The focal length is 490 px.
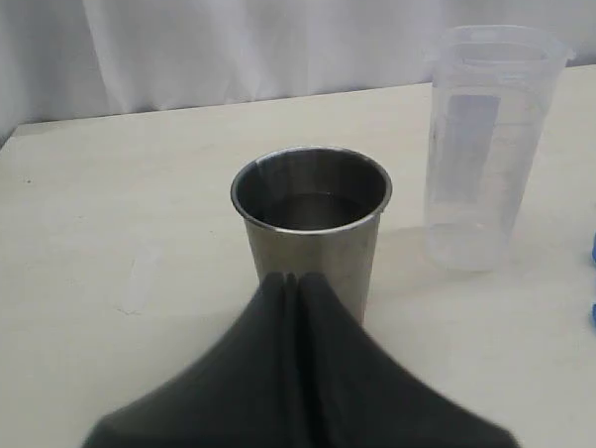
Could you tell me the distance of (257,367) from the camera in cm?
7.4

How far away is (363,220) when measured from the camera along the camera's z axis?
244 millimetres

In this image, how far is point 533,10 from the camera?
629mm

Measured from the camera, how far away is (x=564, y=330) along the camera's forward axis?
0.325 meters

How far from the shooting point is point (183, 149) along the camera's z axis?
0.570 m

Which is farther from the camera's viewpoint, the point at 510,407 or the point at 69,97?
the point at 69,97

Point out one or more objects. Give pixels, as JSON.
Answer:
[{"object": "clear container", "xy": [481, 149]}, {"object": "steel cup", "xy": [312, 226]}]

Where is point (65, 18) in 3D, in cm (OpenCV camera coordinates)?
(-27.6, -24.5, 57.7)

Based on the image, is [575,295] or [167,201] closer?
[575,295]

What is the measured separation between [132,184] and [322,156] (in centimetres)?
28.4

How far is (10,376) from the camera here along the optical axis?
0.335 metres

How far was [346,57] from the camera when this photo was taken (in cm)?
64.3

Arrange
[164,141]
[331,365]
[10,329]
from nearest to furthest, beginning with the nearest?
[331,365]
[10,329]
[164,141]

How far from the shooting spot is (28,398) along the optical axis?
1.050ft

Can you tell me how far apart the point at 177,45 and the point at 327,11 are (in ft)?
0.633

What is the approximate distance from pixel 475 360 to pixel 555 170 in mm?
248

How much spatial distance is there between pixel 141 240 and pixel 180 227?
36 millimetres

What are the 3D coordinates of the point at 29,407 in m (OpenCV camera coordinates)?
(-0.168, 0.114, 0.315)
